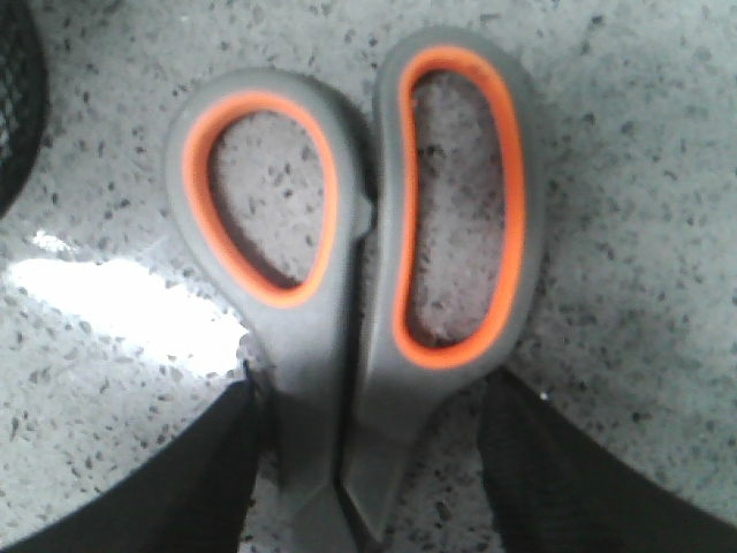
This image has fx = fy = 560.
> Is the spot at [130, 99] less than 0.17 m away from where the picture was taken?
yes
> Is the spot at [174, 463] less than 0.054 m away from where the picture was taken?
no
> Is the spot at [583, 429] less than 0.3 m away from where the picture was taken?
yes
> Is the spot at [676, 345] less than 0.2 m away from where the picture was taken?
yes
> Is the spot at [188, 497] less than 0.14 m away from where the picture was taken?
yes
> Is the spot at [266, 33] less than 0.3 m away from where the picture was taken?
yes
